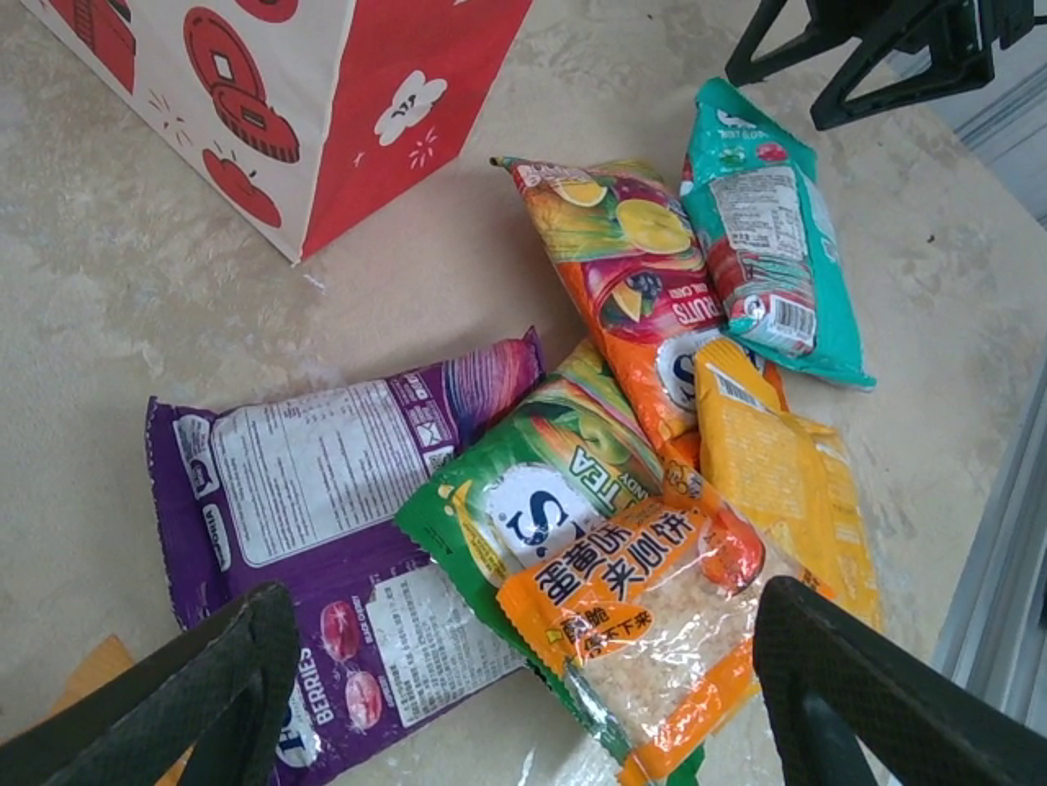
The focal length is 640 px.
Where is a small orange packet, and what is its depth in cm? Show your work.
Location: (642, 613)
Edges: (610, 519), (737, 706)
Span in the image = sqrt((737 - 610)**2 + (706 - 519)**2) = 226 px
Physical span ~ 7.0 cm
Depth = focal length * physical span / span in the image = 640 * 7.0 / 226 = 19.8 cm
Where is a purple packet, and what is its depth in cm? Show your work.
Location: (285, 492)
Edges: (339, 388), (402, 736)
Span in the image = sqrt((402 - 339)**2 + (736 - 388)**2) = 354 px
Physical span ~ 11.8 cm
Depth = focal length * physical span / span in the image = 640 * 11.8 / 354 = 21.3 cm
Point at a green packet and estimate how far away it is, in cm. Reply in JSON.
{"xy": [568, 459], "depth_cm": 23.2}
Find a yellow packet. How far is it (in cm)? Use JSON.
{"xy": [776, 462], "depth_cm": 26.9}
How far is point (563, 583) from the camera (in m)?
0.197
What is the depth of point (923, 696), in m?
0.061
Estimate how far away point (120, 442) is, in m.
0.219
